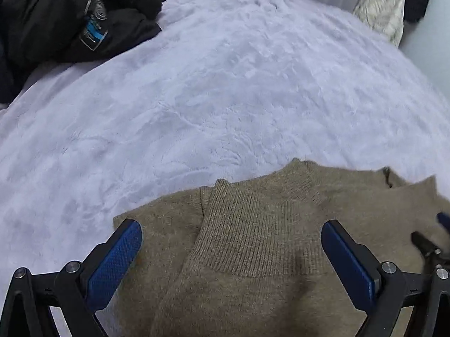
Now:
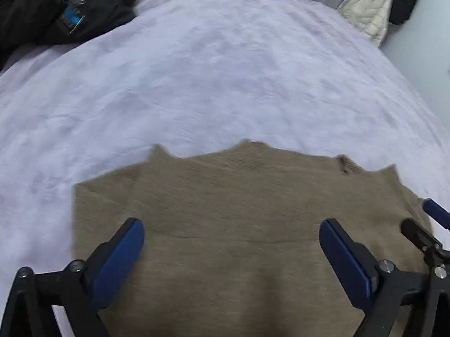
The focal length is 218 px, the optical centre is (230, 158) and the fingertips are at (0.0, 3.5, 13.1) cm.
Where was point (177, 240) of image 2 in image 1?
[224, 266]
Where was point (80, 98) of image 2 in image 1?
[111, 118]
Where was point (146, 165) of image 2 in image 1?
[197, 192]
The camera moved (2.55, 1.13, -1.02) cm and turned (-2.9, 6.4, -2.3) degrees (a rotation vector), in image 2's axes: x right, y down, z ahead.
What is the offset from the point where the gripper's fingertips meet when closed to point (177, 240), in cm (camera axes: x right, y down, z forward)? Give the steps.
Same point in image 1: (224, 266)
Lens distortion: too large to triangulate
Depth by eye ≈ 15.8 cm
Right of the camera ≈ -4.2 cm
Down from the camera ≈ 6.4 cm
From the fingertips = (right, down, depth) − fingertips = (-4.2, 6.4, 15.8) − (0.0, 3.5, 13.1) = (-4.2, 2.9, 2.7) cm
Would the fingertips close on that exact spot? no
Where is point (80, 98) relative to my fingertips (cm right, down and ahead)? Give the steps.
Same point in image 1: (111, 118)
Lens distortion: too large to triangulate
Depth by eye ≈ 22.0 cm
Right of the camera ≈ -19.0 cm
Down from the camera ≈ -7.6 cm
From the fingertips = (right, down, depth) − fingertips = (-19.0, -7.6, 22.0) − (0.0, 3.5, 13.1) = (-19.0, -11.1, 8.9) cm
Would the fingertips close on that exact spot? no
